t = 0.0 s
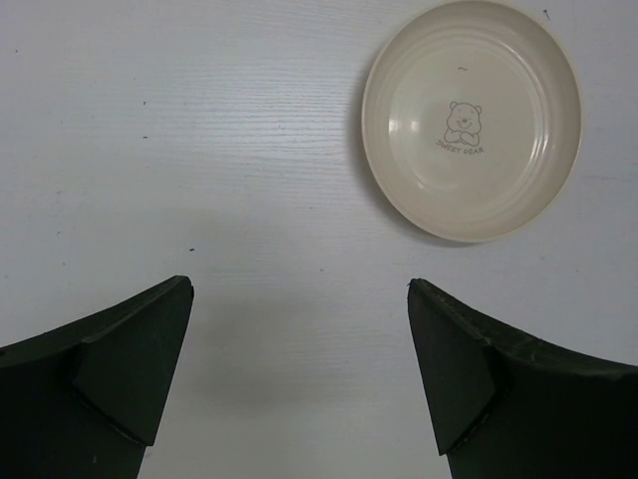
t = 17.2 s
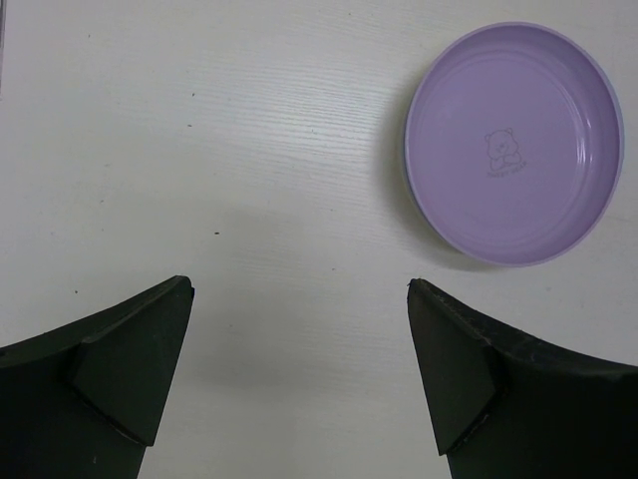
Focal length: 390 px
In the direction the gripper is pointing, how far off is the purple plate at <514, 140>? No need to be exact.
about 0.21 m
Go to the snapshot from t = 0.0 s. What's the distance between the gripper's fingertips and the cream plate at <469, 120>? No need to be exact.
about 0.27 m
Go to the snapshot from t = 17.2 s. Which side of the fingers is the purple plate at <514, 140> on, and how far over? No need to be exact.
0.18 m right
